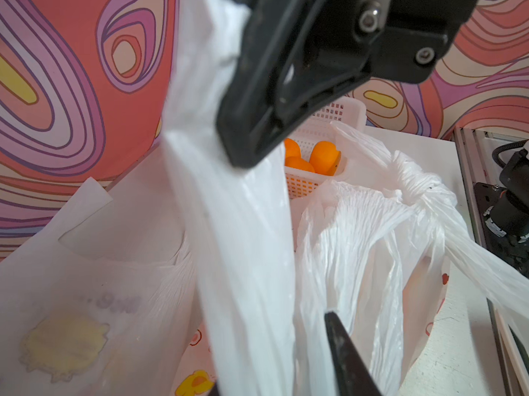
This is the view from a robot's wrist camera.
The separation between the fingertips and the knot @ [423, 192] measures 6.9 inches.
